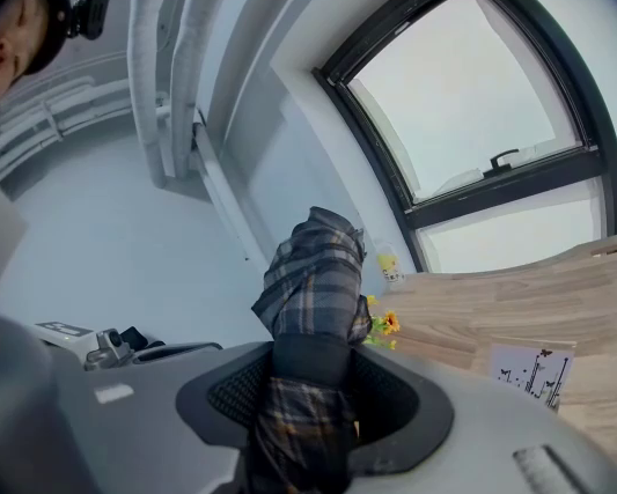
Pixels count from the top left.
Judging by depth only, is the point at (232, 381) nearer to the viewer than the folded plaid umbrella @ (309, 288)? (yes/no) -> Yes
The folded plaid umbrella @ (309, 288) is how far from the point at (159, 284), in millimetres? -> 1495 mm
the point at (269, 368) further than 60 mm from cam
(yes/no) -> Yes
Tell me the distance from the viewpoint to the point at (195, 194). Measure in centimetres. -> 136.7 cm
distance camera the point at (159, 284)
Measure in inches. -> 41.7 in
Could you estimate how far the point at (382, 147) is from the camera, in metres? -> 0.692 m
